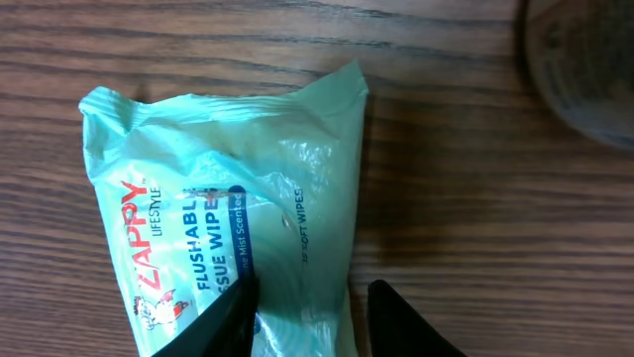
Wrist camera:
> Sideways, where's the green packet near x=223, y=173 compared to the fingertips?
Left by 2.3 cm.
> On the wrist camera, does the arm need to shift up or down to be pointed dead at the green packet near x=223, y=173?
Up.
